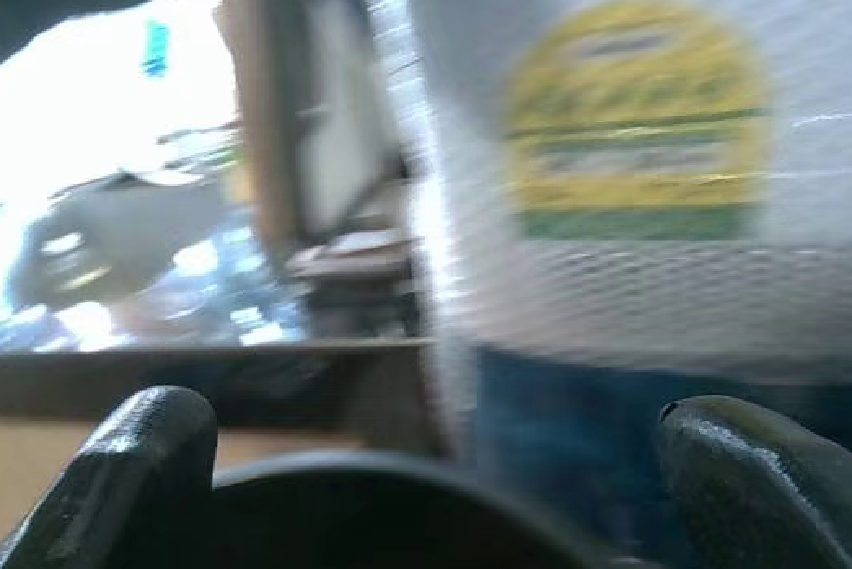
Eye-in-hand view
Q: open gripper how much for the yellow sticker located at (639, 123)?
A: ~3.2 inches.
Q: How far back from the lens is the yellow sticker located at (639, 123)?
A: ~8.6 inches.
